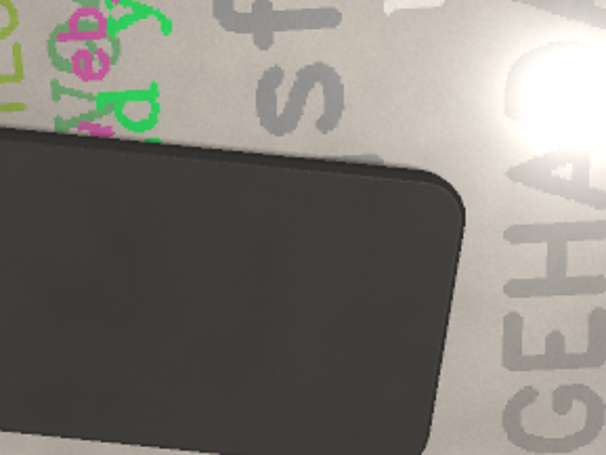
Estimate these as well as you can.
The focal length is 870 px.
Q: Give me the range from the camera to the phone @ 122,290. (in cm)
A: 20.6 cm
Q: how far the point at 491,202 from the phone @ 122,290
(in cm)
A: 9.1 cm
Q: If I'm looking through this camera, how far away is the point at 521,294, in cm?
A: 22.5 cm
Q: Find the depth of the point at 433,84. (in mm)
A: 208 mm
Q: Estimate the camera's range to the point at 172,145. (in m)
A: 0.202 m
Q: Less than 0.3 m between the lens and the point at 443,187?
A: yes
